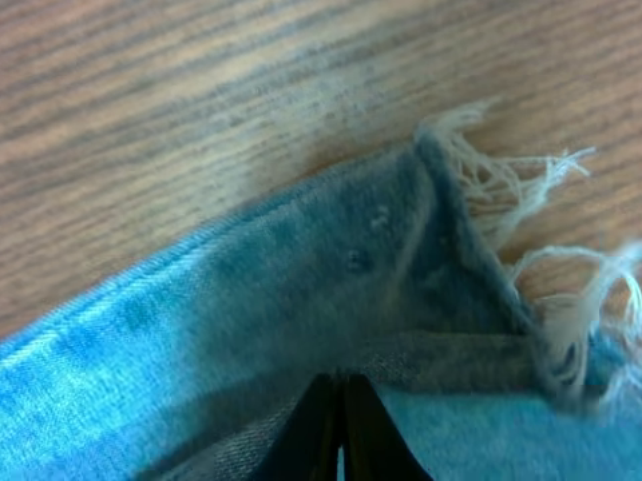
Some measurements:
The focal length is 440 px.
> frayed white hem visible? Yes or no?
Yes.
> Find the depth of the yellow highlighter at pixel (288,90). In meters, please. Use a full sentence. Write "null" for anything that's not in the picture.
null
